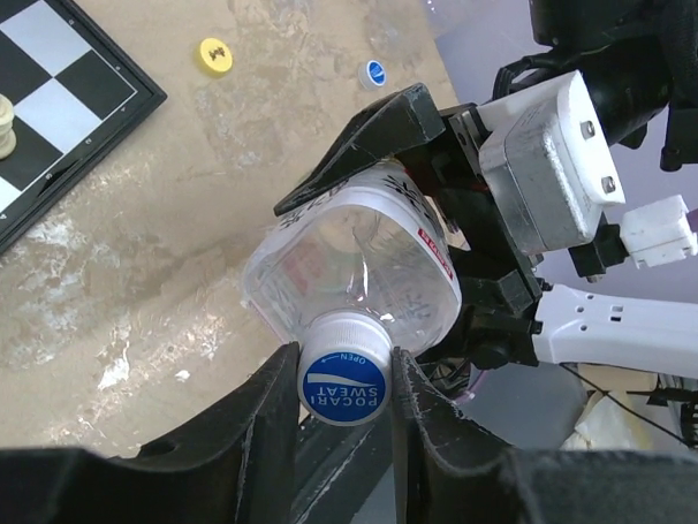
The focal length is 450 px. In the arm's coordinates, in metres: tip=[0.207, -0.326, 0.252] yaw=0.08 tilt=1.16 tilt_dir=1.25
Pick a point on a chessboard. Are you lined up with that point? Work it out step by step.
Chessboard: at (78, 95)
Where the gripper would land, going straight down: (132, 349)
Error right in the image ≈ -0.054 m
Error up in the image ≈ 0.166 m
Image right, in the arm's axes = (cos(yaw), sin(yaw)) = (cos(0.08), sin(0.08)) = (0.997, 0.080)
Image up, in the arm's axes = (-sin(yaw), cos(yaw)) = (-0.080, 0.997)
Move = error right × image right + error up × image up = -0.054 × (0.997, 0.080) + 0.166 × (-0.080, 0.997) = (-0.067, 0.161) m
New position = tip + move = (0.207, -0.326) + (-0.067, 0.161) = (0.140, -0.165) m
Distance to move = √((-0.067)² + 0.161²) = 0.174 m
Lined up (within 0.02 m)? 0.174 ≥ 0.02, so no
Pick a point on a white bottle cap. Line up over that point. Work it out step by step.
White bottle cap: at (344, 378)
Where the gripper would land, going straight down: (132, 349)
Error right in the image ≈ -0.012 m, ignoring height (the point only appears right of the landing spot because of the viewpoint)
Error up in the image ≈ -0.008 m
Image right, in the arm's axes = (cos(yaw), sin(yaw)) = (cos(0.08), sin(0.08)) = (0.997, 0.080)
Image up, in the arm's axes = (-sin(yaw), cos(yaw)) = (-0.080, 0.997)
Move = error right × image right + error up × image up = -0.012 × (0.997, 0.080) + (-0.008) × (-0.080, 0.997) = (-0.011, -0.009) m
New position = tip + move = (0.207, -0.326) + (-0.011, -0.009) = (0.196, -0.335) m
Distance to move = √((-0.011)² + (-0.009)²) = 0.014 m
Lined up to begin with (within 0.02 m)? 0.014 < 0.02, so yes
